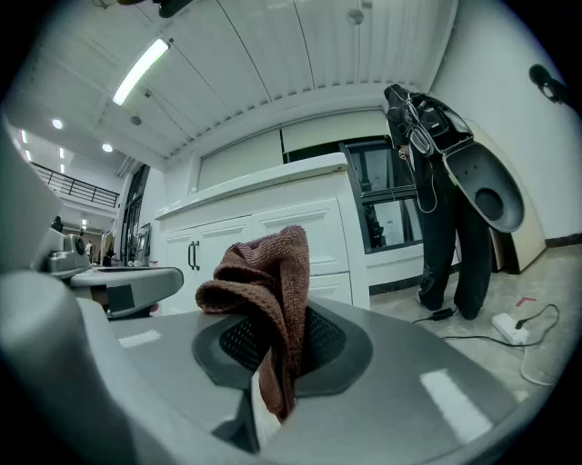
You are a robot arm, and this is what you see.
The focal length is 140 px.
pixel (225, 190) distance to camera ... 1.6 feet
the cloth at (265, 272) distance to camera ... 0.3 feet
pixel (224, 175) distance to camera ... 7.0 feet
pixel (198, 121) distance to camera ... 6.0 feet
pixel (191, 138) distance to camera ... 7.1 feet
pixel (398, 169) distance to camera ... 4.9 feet
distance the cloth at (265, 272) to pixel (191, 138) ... 11.3 feet
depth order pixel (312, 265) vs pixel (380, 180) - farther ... pixel (380, 180)
